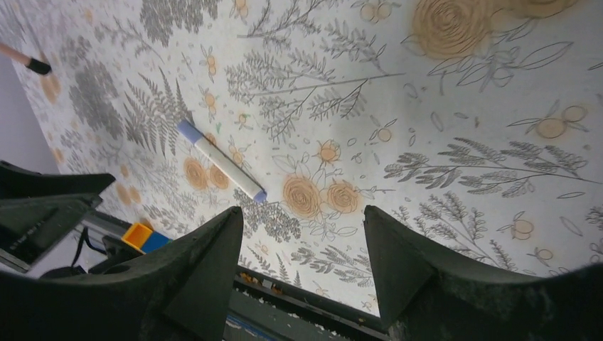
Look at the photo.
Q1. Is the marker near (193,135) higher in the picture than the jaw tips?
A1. Yes.

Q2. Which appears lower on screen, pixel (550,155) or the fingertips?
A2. The fingertips.

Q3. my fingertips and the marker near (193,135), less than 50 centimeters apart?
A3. Yes.

